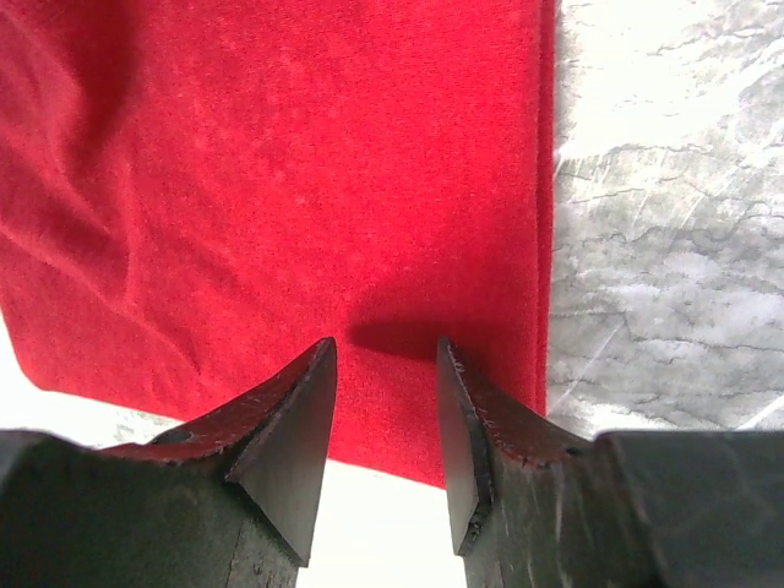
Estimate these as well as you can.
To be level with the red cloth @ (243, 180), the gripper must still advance 40mm.
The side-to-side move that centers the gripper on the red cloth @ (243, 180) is 44mm to the left.
